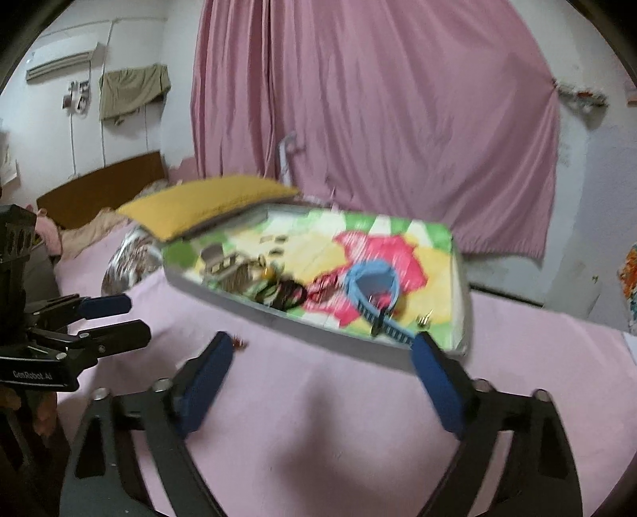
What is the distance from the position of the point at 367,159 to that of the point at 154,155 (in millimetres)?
2194

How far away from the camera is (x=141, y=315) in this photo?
229 mm

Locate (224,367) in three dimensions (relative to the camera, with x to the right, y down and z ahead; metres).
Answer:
(-0.041, 0.042, 0.092)

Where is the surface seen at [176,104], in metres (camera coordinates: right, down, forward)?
(-1.390, -1.583, 1.654)

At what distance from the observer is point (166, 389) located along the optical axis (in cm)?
6.2

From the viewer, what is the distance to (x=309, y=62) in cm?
103.5

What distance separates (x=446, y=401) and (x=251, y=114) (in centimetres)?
171.2

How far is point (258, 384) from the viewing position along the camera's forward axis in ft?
0.56

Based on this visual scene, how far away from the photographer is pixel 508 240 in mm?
1000

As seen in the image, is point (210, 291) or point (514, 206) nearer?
point (210, 291)

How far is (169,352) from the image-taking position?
0.19 metres

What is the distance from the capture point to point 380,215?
52.90 inches

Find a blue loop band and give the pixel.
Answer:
(372, 282)

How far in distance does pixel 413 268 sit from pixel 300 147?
4.321 feet

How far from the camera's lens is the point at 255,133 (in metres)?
1.41

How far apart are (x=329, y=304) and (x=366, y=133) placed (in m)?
1.19

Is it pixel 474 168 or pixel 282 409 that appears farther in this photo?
pixel 474 168

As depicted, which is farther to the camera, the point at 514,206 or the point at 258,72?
the point at 258,72
